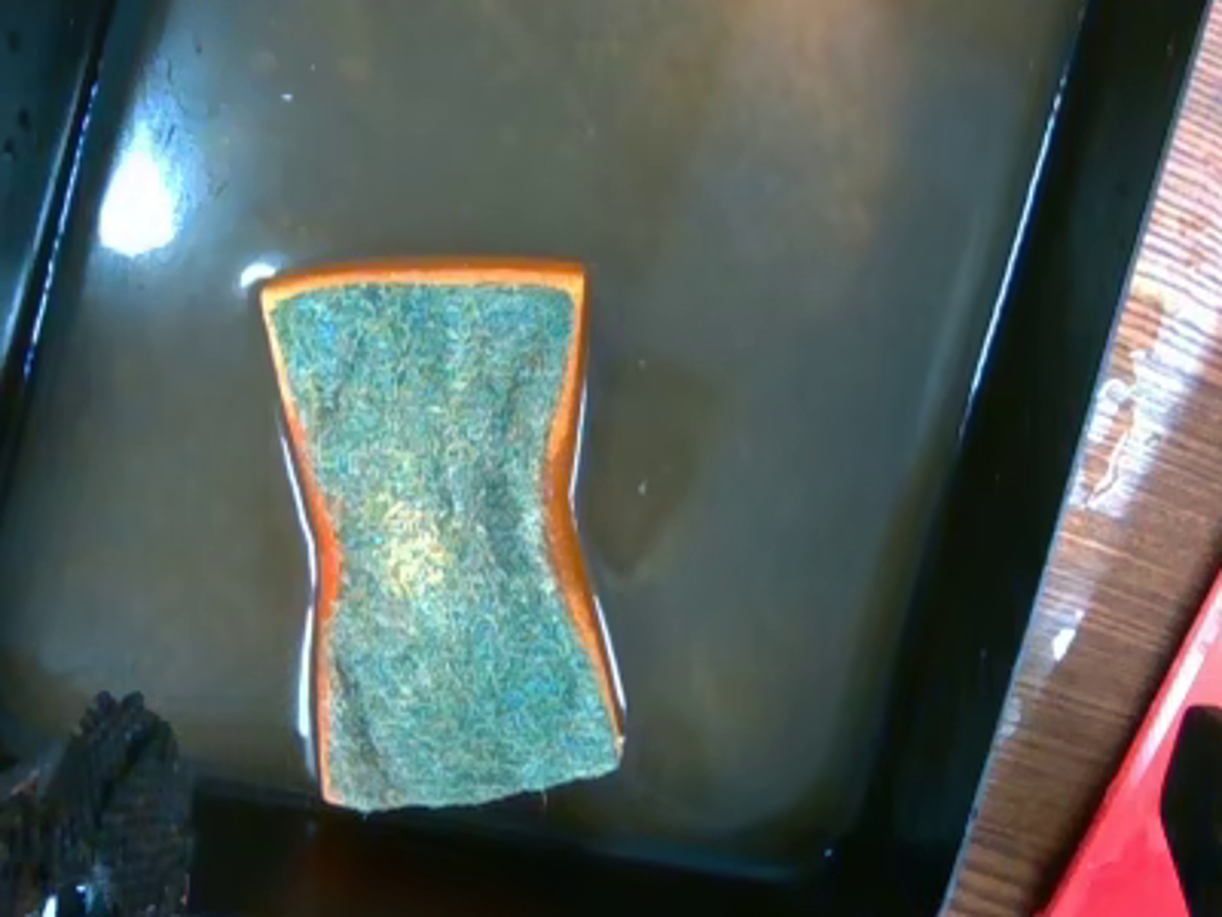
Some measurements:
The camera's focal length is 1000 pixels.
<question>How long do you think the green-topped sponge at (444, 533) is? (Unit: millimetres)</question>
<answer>The true length of the green-topped sponge at (444, 533), not its pixel size, is 99mm.</answer>
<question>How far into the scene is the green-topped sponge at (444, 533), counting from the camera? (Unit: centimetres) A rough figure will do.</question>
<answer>From where the picture was taken, the green-topped sponge at (444, 533) is about 17cm away.</answer>
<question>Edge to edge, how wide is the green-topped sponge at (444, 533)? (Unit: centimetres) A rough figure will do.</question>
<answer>A gripper closing on the green-topped sponge at (444, 533) needs an opening of about 5cm.</answer>
